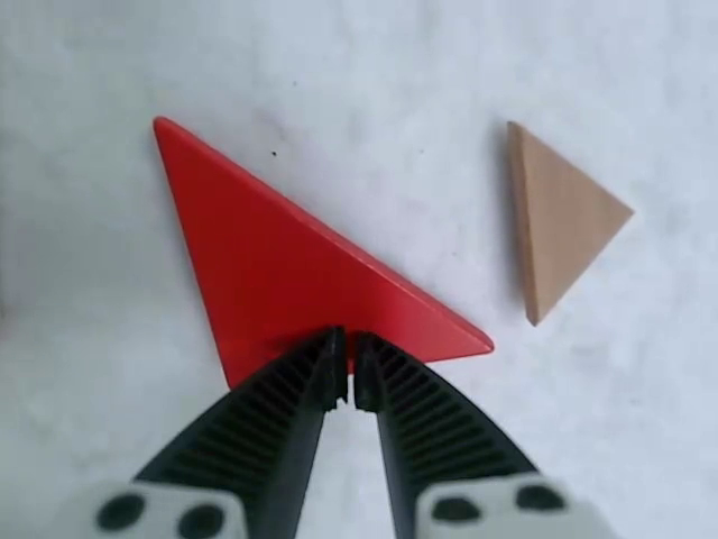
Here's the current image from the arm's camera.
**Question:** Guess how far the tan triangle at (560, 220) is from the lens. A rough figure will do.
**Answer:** 0.11 m

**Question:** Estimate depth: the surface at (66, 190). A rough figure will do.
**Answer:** 0.12 m

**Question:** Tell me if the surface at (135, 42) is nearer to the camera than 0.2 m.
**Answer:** yes

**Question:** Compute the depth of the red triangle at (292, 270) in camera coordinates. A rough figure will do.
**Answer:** 0.12 m

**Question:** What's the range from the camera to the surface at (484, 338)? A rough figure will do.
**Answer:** 0.12 m

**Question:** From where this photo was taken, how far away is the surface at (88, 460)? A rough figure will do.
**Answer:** 0.14 m

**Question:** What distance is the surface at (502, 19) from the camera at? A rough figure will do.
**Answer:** 0.11 m

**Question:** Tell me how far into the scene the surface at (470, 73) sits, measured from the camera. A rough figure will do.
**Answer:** 0.11 m

